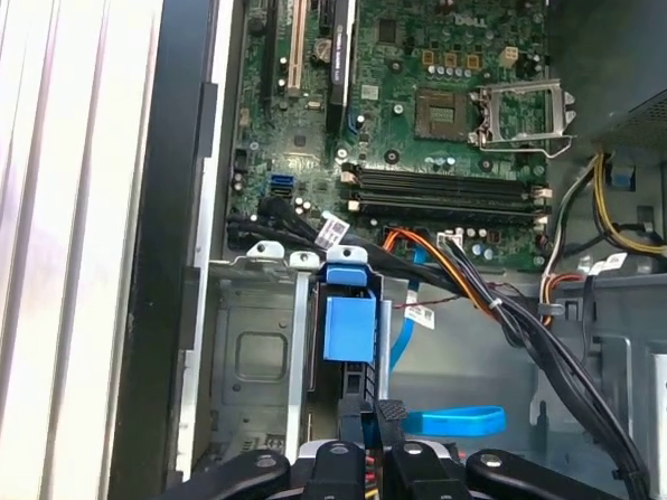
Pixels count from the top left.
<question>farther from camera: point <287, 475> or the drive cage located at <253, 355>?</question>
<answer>The drive cage located at <253, 355> is further.</answer>
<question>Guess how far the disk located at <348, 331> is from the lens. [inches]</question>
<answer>Maybe 7.3in.</answer>
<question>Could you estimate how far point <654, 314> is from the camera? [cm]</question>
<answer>Somewhere near 23.0cm.</answer>
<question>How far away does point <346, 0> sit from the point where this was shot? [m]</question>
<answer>Looks like 0.282m.</answer>
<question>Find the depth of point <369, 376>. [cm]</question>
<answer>Close to 18.9cm.</answer>
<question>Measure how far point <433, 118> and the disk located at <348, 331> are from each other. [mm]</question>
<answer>I'd say 226mm.</answer>
